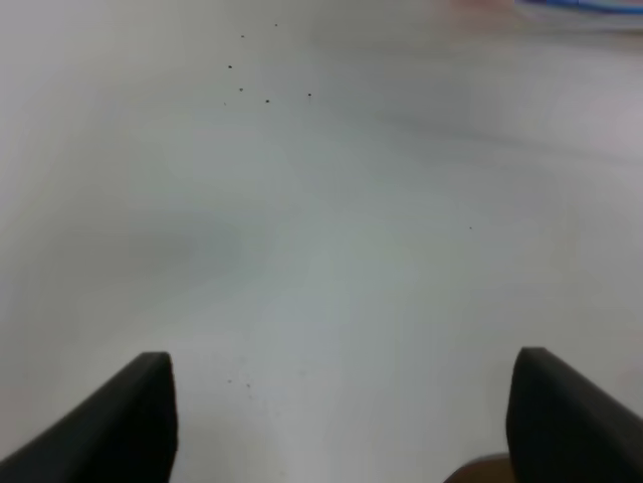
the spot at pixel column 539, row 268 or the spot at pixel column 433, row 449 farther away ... the spot at pixel column 539, row 268
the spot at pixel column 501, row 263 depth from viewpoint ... 16 inches
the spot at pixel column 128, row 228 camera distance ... 17 inches
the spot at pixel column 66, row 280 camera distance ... 16 inches
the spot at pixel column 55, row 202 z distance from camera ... 17 inches
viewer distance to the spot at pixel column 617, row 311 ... 15 inches
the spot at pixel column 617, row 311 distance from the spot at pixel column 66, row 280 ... 14 inches
